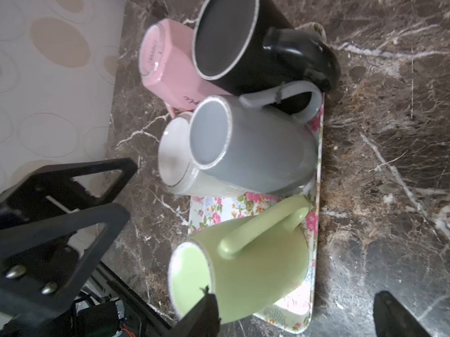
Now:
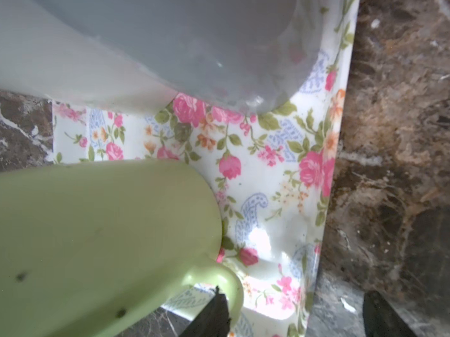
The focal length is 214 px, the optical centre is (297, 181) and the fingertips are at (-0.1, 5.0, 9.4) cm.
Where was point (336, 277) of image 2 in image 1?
[330, 285]
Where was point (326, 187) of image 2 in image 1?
[316, 232]
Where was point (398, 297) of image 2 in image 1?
[366, 297]
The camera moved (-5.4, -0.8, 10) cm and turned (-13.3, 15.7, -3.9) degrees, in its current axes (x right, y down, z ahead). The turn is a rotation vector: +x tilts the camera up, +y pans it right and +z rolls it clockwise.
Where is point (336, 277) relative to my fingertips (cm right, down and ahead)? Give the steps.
In image 1: (330, 285)
Lens distortion: small
Without the rotation = (330, 285) rotated by (13.3, -15.7, 3.9) degrees = (265, 229)
Shift in x = 265 - 336 = -71 px
Pixels from centre = 265 - 297 = -32 px
Depth = (focal length * move right - pixels from centre * move ahead) / shift = (214 * (-5.4) - (-32) * 10) / (-71) = (-1155.6 - (-320)) / (-71) = -835.6 / (-71) = 11.8 cm
Right of the camera ≈ 2.1 cm
Down from the camera ≈ 4.9 cm
Offset = (right, down, depth) - fingertips = (2.1, 4.9, 11.8) - (-0.1, 5.0, 9.4) = (2.2, -0.1, 2.4) cm
If I closed now, would that point be between the fingertips? no
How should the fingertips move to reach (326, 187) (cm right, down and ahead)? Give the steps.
In image 1: (316, 232)
Lens distortion: small
Without the rotation = (316, 232) rotated by (13.3, -15.7, 3.9) degrees = (255, 181)
Shift in x = 255 - 326 = -71 px
Pixels from centre = 255 - 297 = -42 px
Depth = (focal length * move right - pixels from centre * move ahead) / shift = (214 * (-5.4) - (-42) * 10) / (-71) = (-1155.6 - (-420)) / (-71) = -735.6 / (-71) = 10.4 cm
Right of the camera = (x - centre x) * depth / focal length = (326 - 297) * 10.4 / 214 = 1.4 cm
Down from the camera = (y - centre y) * depth / focal length = (187 - 181) * 10.4 / 214 = 0.3 cm
Offset = (right, down, depth) - fingertips = (1.4, 0.3, 10.4) - (-0.1, 5.0, 9.4) = (1.5, -4.7, 1.0) cm
If I closed now, would that point be between the fingertips? no
